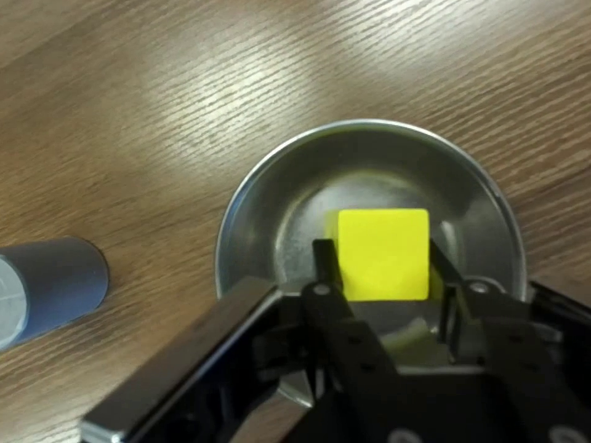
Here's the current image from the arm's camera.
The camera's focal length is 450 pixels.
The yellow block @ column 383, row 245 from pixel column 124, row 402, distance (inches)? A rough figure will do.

4 inches

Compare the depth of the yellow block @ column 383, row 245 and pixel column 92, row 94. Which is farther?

pixel column 92, row 94

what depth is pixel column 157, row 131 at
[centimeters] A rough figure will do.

25 centimeters

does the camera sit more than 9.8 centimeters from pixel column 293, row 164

yes

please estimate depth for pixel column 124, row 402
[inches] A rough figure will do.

3 inches

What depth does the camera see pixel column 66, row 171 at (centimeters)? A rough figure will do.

26 centimeters

